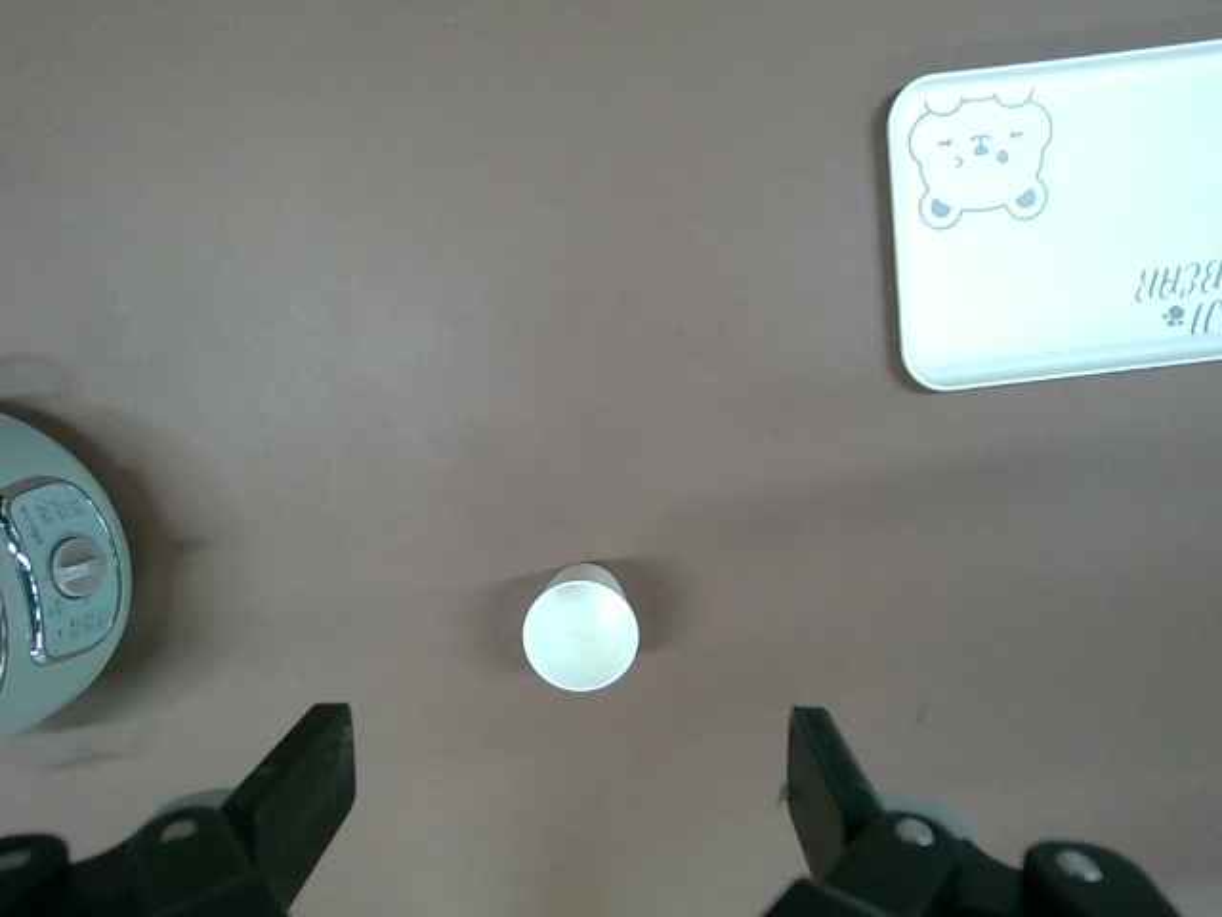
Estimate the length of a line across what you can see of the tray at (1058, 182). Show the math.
Real size ~ 22.2 cm
Endpoints: (1046, 61), (1081, 373)
Size in pixels = sqrt((1081 - 1046)**2 + (373 - 61)**2) = 314 px
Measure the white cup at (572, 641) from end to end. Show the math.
Real size ~ 7.8 cm
Endpoints: (540, 674), (621, 593)
Size in pixels = sqrt((621 - 540)**2 + (674 - 593)**2) = 115 px
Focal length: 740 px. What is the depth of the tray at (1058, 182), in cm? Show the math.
Depth = focal length * real size / size in pixels = 740 * 22.2 / 314 = 52.3 cm
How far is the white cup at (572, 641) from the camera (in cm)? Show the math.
Depth = focal length * real size / size in pixels = 740 * 7.8 / 115 = 50.2 cm
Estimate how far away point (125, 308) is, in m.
0.543
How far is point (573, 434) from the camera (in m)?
0.557
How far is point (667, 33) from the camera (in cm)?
51.8
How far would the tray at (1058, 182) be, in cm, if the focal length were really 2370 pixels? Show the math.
Depth = focal length * real size / size in pixels = 2370 * 22.2 / 314 = 167.6 cm
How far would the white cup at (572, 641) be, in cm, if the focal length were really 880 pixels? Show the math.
Depth = focal length * real size / size in pixels = 880 * 7.8 / 115 = 59.7 cm
